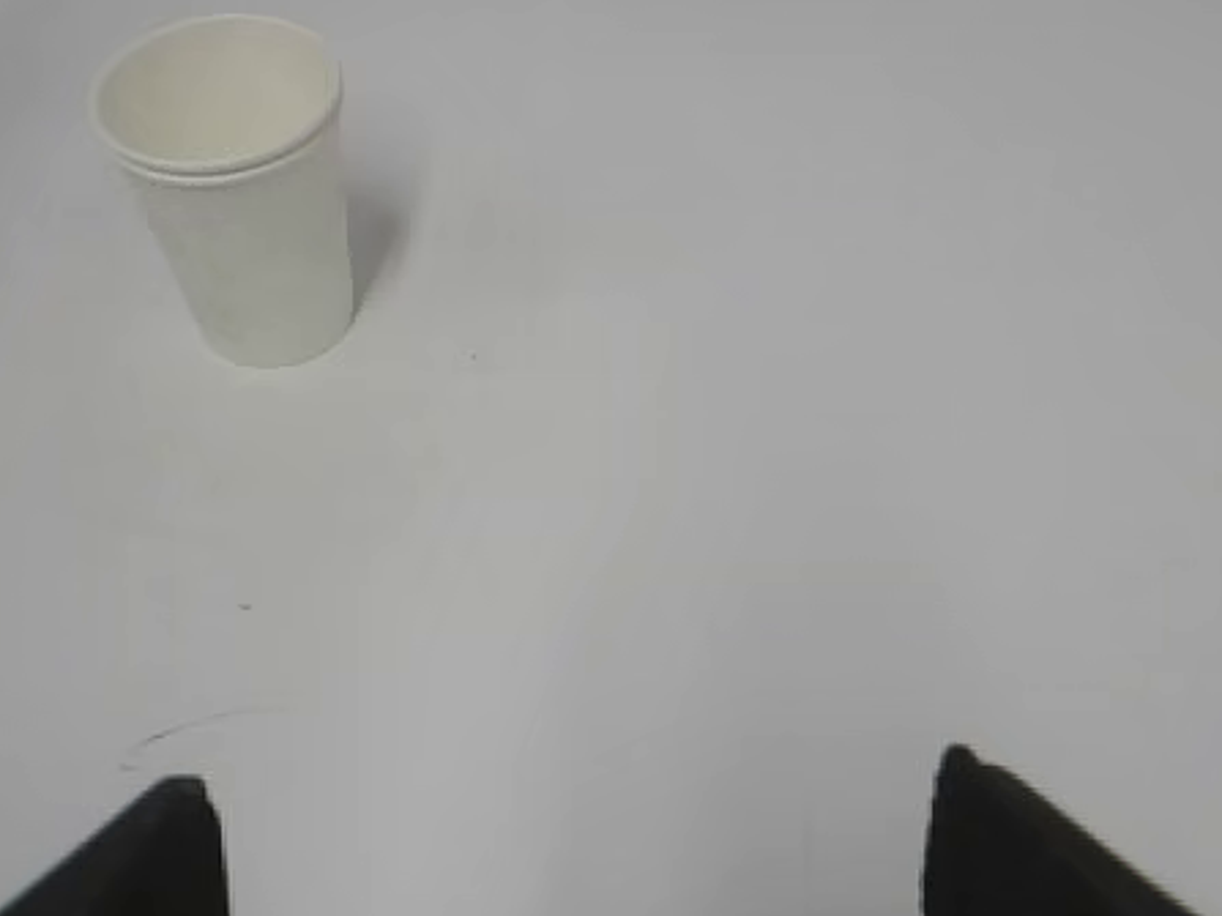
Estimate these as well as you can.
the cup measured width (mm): 61
